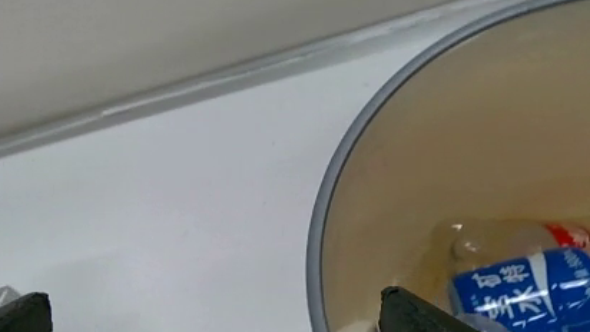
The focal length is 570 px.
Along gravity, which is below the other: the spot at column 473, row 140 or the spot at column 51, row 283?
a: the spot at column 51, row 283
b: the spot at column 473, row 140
a
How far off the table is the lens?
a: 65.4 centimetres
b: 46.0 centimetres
b
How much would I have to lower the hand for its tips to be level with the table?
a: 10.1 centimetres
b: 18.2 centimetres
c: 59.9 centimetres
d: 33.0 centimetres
d
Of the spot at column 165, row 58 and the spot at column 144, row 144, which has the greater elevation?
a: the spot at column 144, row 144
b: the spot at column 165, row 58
b
